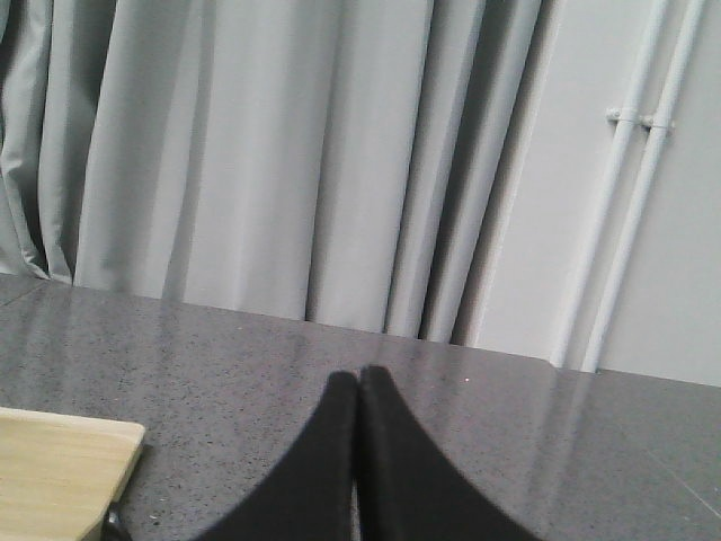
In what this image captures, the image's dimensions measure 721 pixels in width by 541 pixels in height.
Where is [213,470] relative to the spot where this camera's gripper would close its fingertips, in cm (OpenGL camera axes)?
(-10.7, -11.8, -27.5)

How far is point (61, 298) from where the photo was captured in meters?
0.656

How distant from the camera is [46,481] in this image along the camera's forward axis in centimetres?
31.9

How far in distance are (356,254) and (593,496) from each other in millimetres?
405

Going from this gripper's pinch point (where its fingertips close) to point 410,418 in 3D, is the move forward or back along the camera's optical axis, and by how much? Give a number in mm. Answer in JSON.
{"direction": "back", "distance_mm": 24}

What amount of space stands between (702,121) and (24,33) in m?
0.851

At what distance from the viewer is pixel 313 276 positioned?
0.762 m

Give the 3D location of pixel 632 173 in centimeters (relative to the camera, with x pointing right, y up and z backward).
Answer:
(36.0, 11.5, -74.6)

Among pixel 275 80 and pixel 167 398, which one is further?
pixel 275 80

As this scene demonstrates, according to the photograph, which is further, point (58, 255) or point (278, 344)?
point (58, 255)

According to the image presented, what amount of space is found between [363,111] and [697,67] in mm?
439

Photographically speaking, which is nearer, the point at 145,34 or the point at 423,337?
the point at 145,34

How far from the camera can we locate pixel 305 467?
0.078 meters

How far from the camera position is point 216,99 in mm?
703

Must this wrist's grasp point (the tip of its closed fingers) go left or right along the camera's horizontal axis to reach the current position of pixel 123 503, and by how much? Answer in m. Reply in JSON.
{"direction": "left", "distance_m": 0.149}

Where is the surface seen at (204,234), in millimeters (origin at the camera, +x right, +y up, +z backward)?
(-213, 32, -737)

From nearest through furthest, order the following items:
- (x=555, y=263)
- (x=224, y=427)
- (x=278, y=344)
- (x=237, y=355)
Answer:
(x=224, y=427) → (x=237, y=355) → (x=278, y=344) → (x=555, y=263)

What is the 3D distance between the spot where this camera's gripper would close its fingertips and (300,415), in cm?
39.6

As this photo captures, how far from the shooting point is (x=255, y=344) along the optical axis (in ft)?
2.086

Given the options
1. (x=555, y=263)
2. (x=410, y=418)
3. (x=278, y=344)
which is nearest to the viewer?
(x=410, y=418)

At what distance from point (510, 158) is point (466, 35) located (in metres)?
0.169

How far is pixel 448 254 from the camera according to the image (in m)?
0.771

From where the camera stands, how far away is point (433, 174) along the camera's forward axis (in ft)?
2.385

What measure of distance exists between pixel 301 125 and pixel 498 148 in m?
0.262

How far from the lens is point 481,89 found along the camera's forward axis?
72.9cm

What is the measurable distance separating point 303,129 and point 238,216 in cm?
14.3

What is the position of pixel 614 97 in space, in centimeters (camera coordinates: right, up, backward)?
(32.7, 21.0, -72.6)
